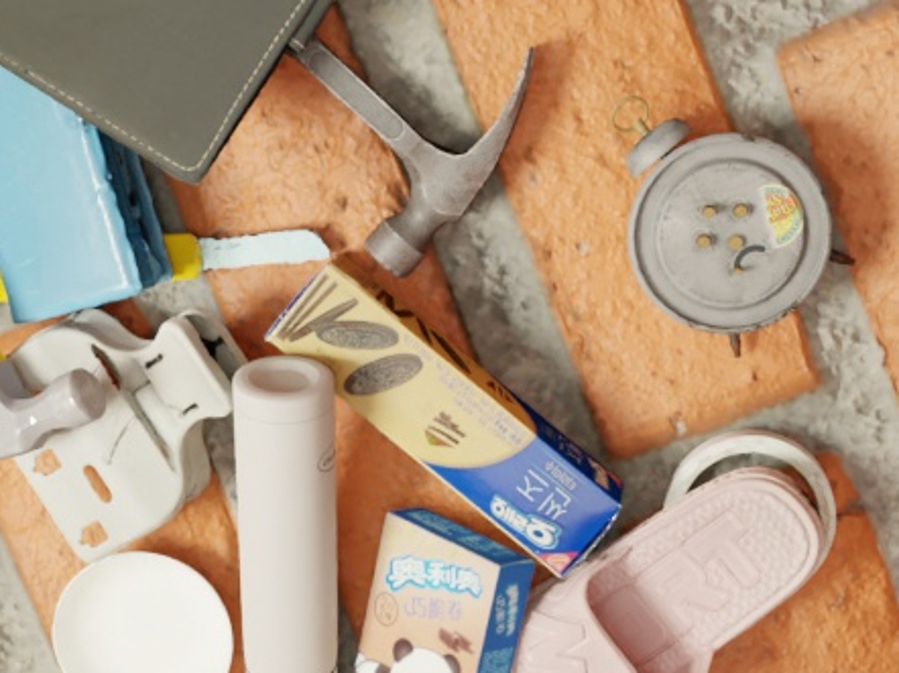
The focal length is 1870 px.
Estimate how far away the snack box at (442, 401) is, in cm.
100.6
